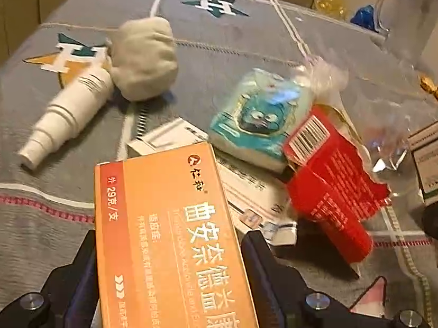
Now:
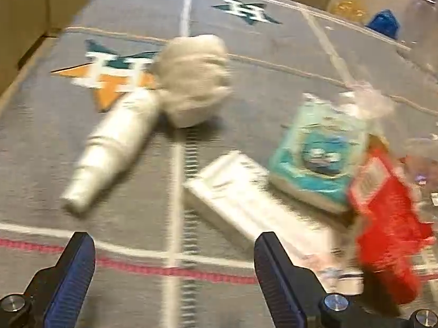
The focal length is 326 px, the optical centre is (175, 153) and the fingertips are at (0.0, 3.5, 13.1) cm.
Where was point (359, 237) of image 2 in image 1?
[299, 192]
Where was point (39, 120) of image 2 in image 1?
[8, 98]
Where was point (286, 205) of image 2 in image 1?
[227, 164]
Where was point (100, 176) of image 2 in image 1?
[50, 139]
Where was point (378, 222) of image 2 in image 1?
[322, 180]
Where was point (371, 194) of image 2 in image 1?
[311, 151]
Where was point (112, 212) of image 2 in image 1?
[61, 170]
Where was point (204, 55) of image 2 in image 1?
[151, 33]
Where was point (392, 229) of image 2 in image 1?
[341, 189]
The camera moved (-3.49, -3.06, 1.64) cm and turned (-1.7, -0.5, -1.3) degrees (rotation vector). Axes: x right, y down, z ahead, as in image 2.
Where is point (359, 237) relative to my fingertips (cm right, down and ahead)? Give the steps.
Match in image 1: (299, 192)
Lens distortion: too large to triangulate
Depth ≈ 15.8 cm
Right of the camera ≈ 10.4 cm
Down from the camera ≈ 4.8 cm
From the fingertips = (right, down, depth) - fingertips = (10.4, 4.8, 15.8) - (0.0, 3.5, 13.1) = (10.4, 1.3, 2.7) cm
Would the fingertips close on that exact spot? no
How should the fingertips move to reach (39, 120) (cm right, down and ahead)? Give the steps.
Match in image 1: (8, 98)
Lens distortion: too large to triangulate
Depth ≈ 22.1 cm
Right of the camera ≈ -9.8 cm
Down from the camera ≈ -2.4 cm
From the fingertips = (right, down, depth) - fingertips = (-9.8, -2.4, 22.1) - (0.0, 3.5, 13.1) = (-9.8, -5.9, 9.0) cm
Would the fingertips close on that exact spot? no
